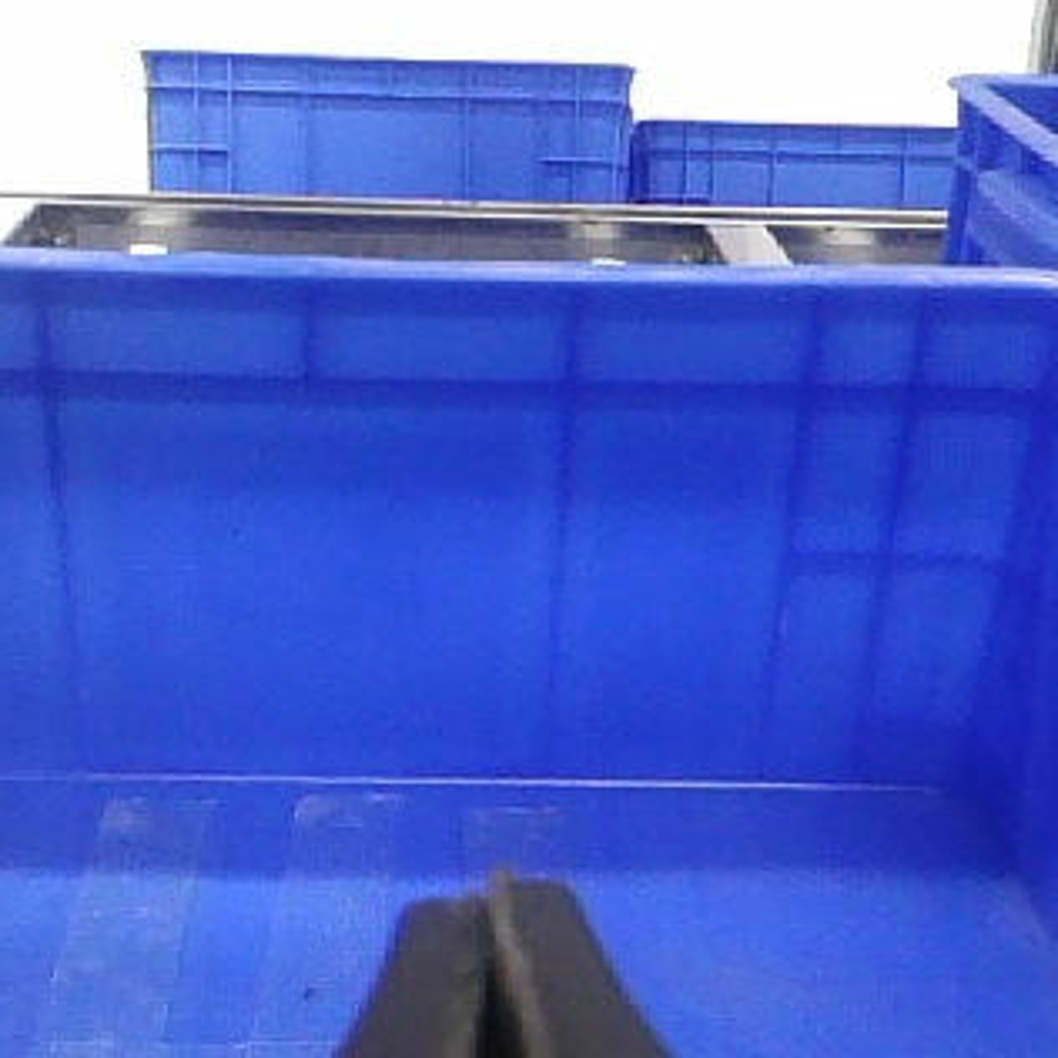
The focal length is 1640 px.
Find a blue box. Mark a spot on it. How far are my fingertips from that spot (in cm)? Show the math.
Where the fingertips would meet: at (491, 1013), depth ≈ 11.7 cm
Blue box: at (242, 125), depth ≈ 112.9 cm
Ahead = object depth - fingertip depth = 112.9 - 11.7 = 101.2 cm
Right of the fingertips ≈ -16.5 cm
Down from the fingertips ≈ -33.6 cm
Distance = √(ahead² + right² + down²) = √(101.2² + (-16.5)² + (-33.6)²) = 107.9 cm
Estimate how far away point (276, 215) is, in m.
0.93
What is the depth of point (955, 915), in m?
0.42
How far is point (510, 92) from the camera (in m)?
1.13
